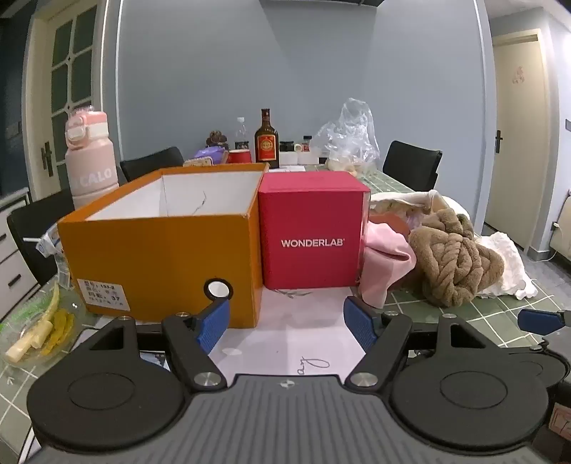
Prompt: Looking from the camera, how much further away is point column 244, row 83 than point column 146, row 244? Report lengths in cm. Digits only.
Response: 85.7

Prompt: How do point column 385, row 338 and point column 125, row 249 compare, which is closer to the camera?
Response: point column 385, row 338

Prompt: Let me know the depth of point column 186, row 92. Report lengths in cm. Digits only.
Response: 104.6

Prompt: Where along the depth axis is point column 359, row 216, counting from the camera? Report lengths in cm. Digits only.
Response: 26.3

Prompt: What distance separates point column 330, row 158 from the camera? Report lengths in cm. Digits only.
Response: 82.5

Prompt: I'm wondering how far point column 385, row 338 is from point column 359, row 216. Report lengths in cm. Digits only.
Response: 19.6

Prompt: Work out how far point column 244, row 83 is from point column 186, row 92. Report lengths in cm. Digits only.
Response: 27.8

